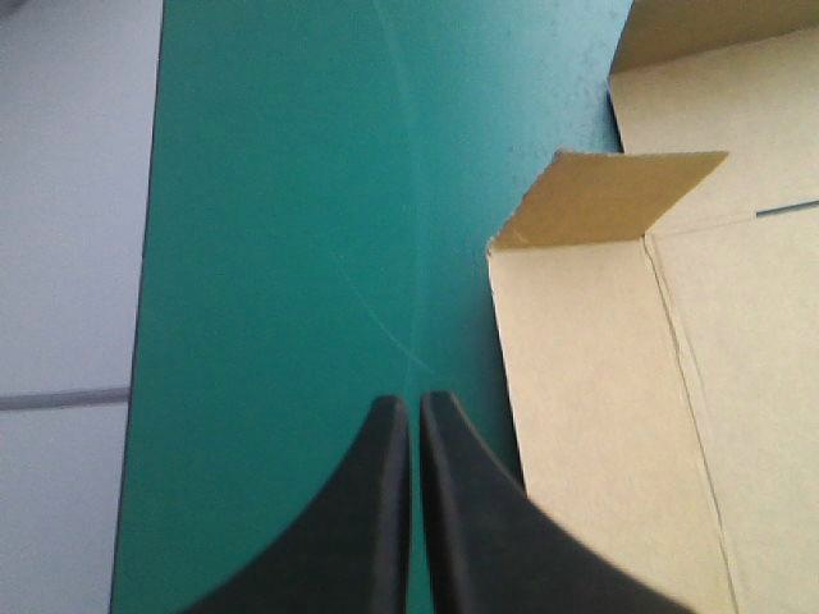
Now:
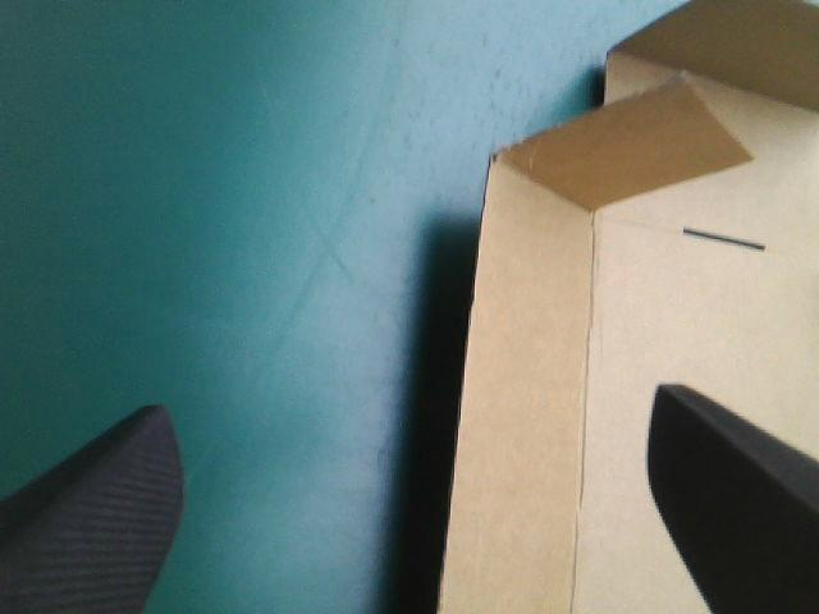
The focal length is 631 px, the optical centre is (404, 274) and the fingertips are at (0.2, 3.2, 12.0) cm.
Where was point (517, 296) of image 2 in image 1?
[565, 358]
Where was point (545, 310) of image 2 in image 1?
[609, 356]
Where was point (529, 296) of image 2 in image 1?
[581, 352]
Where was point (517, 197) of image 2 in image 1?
[530, 270]
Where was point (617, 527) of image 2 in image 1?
[772, 541]
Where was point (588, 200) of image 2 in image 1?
[621, 233]
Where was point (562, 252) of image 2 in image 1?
[613, 293]
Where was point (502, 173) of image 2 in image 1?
[502, 258]
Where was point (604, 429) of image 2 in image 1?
[725, 446]
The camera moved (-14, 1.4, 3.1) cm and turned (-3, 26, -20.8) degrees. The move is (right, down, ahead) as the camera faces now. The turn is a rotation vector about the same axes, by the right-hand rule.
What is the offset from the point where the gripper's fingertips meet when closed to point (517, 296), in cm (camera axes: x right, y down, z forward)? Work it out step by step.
In image 1: (565, 358)
Lens distortion: small
Corrected for the turn = (565, 358) rotated by (3, -26, 20.8) degrees = (245, 324)
Disparity in x = 245 - 517 = -272 px
Pixels from centre = 245 - 404 = -159 px
Depth = (focal length * move right - pixels from centre * move ahead) / disparity = (631 * (-14) - (-159) * 3.1) / (-272) = (-8834 - (-492.9)) / (-272) = -8341.1 / (-272) = 30.7 cm
Right of the camera = (x - centre x) * depth / focal length = (517 - 404) * 30.7 / 631 = 5.5 cm
Down from the camera = (y - centre y) * depth / focal length = (296 - 274) * 30.7 / 631 = 1.1 cm
Offset = (right, down, depth) - fingertips = (5.5, 1.1, 30.7) - (0.2, 3.2, 12.0) = (5.3, -2.1, 18.7) cm
Would closing now pinch that exact spot? no
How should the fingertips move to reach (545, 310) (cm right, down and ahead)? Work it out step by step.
In image 1: (609, 356)
Lens distortion: small
Corrected for the turn = (609, 356) rotated by (3, -26, 20.8) degrees = (286, 335)
Disparity in x = 286 - 545 = -259 px
Pixels from centre = 286 - 404 = -118 px
Depth = (focal length * move right - pixels from centre * move ahead) / disparity = (631 * (-14) - (-118) * 3.1) / (-259) = (-8834 - (-365.8)) / (-259) = -8468.2 / (-259) = 32.7 cm
Right of the camera = (x - centre x) * depth / focal length = (545 - 404) * 32.7 / 631 = 7.3 cm
Down from the camera = (y - centre y) * depth / focal length = (310 - 274) * 32.7 / 631 = 1.9 cm
Offset = (right, down, depth) - fingertips = (7.3, 1.9, 32.7) - (0.2, 3.2, 12.0) = (7.1, -1.3, 20.7) cm
Would closing now pinch that exact spot? no
